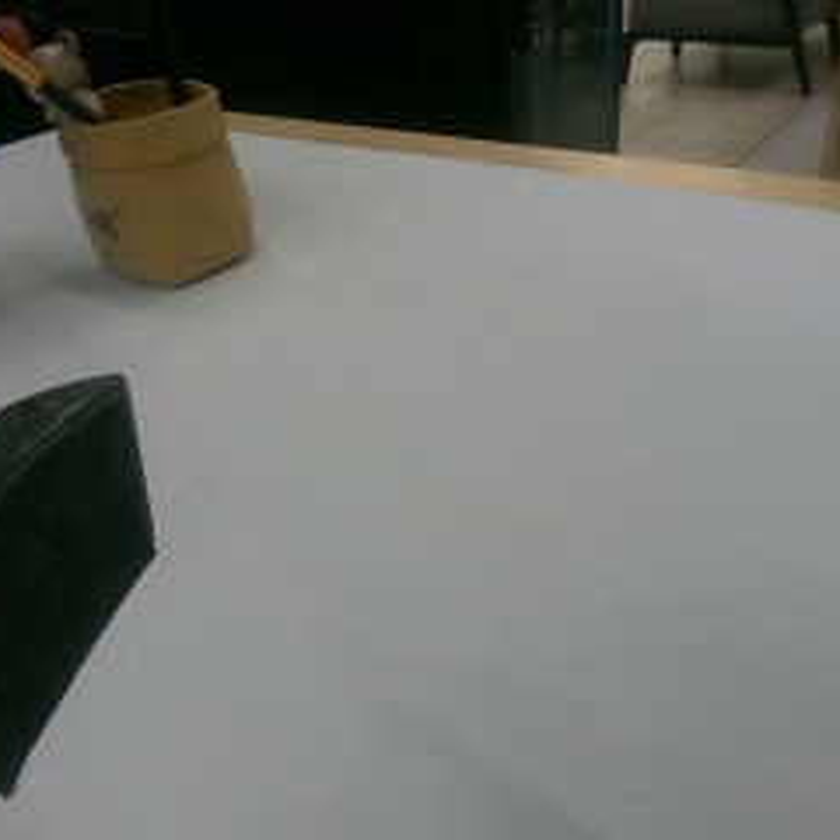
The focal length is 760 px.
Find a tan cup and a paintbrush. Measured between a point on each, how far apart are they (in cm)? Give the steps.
Tan cup: at (152, 162), depth ≈ 32.5 cm
Paintbrush: at (19, 64), depth ≈ 29.9 cm
Gap in the image plane ≈ 5.2 cm
Depth gap = 32.5 - 29.9 = 2.6 cm
Distance = sqrt(gap in the image plane^2 + depth gap^2) = sqrt(5.2^2 + 2.6^2) = 5.8 cm
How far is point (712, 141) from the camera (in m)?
2.681
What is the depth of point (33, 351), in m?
0.323
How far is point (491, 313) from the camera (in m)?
0.315
